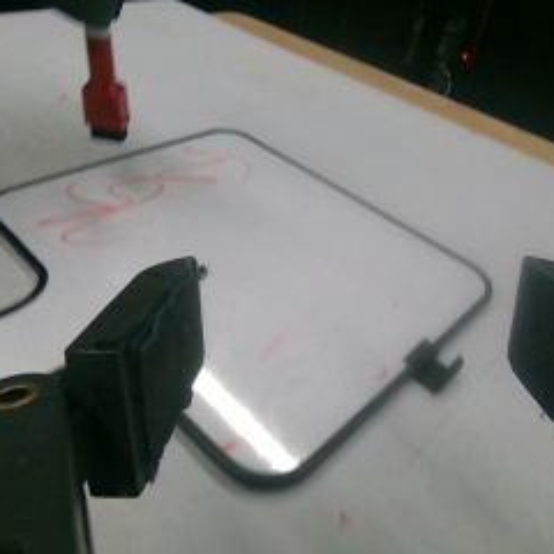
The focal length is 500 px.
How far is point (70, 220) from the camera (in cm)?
23.5
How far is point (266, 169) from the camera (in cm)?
29.6
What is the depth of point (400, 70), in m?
1.645
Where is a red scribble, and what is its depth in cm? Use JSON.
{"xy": [105, 199], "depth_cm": 25.0}
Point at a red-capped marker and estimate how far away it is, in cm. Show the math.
Location: (102, 93)
Edge pixels: (86, 84), (123, 84)
Apparent span = 123 - 86 = 37 px
True span ~ 1.4 cm
Depth = focal length * true span / apparent span = 500 * 1.4 / 37 = 18.9 cm
